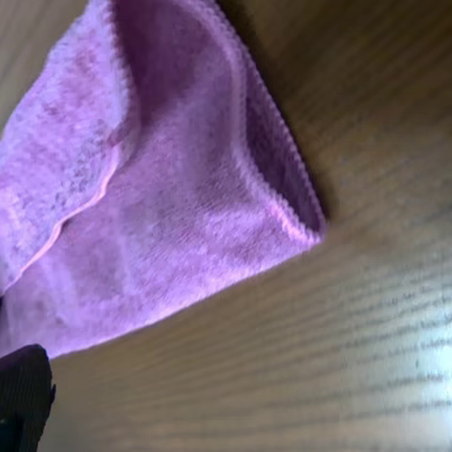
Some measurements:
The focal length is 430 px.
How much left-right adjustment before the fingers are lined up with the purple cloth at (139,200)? left: 4.5 cm
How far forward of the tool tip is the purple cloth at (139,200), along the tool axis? 8.5 cm
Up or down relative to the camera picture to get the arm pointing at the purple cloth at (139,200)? up
